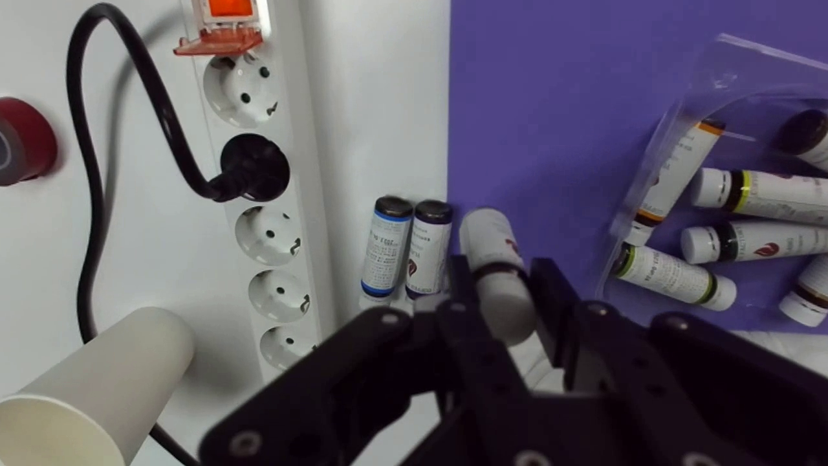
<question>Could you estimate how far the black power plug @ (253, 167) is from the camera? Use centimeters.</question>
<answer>24.7 cm.</answer>
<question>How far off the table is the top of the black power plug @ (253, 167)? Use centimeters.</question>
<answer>7.8 cm.</answer>
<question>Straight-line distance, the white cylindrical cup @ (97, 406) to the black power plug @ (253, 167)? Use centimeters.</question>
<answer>17.0 cm.</answer>
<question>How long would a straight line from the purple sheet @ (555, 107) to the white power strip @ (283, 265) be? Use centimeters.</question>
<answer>18.6 cm.</answer>
